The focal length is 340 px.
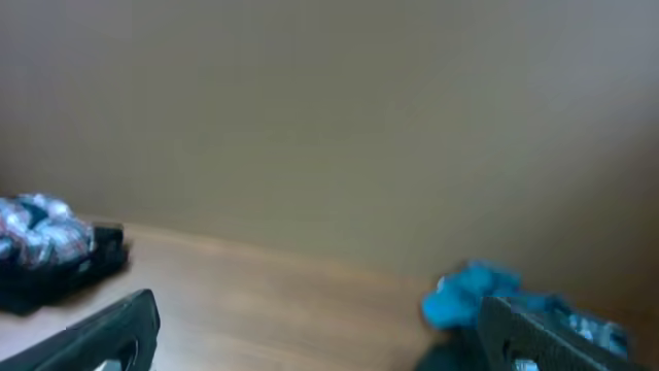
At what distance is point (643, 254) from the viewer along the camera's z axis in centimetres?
60.2

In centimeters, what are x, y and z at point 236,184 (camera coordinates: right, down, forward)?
(-19.2, 0.1, 71.5)

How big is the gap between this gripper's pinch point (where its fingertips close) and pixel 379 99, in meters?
0.523

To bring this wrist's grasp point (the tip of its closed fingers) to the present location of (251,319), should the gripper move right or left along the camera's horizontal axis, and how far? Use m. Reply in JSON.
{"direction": "left", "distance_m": 0.134}

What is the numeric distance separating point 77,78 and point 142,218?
1.102ft

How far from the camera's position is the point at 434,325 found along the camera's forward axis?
24.03 inches

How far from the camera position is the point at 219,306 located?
623 millimetres

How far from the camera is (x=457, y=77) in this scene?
538mm

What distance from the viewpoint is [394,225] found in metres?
0.680

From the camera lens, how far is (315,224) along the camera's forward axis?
71.8 cm

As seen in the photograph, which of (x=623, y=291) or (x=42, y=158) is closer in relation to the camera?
(x=623, y=291)

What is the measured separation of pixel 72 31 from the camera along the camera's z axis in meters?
0.635

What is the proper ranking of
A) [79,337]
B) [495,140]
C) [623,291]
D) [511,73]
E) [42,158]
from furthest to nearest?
[42,158], [623,291], [495,140], [511,73], [79,337]

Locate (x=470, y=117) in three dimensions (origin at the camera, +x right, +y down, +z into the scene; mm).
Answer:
(242, -112, 560)

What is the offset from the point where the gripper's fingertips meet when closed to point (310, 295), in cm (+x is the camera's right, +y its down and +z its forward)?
(-3.1, 18.4, 56.5)

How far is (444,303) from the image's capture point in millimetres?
632

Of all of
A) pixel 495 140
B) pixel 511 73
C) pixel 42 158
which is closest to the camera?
pixel 511 73

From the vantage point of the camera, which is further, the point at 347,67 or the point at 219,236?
the point at 219,236

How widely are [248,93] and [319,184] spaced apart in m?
0.222

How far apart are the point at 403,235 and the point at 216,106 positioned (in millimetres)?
451

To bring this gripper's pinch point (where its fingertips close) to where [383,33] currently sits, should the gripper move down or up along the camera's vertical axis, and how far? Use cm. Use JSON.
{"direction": "up", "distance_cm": 27.7}

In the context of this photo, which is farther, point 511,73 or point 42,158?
point 42,158

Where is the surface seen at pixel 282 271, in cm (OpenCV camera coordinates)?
(-9.3, 18.6, 71.6)

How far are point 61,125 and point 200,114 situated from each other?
0.353 m

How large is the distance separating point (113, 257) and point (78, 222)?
9.9 centimetres

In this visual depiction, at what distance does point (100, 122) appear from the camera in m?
0.715

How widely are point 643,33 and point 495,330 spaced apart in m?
0.604
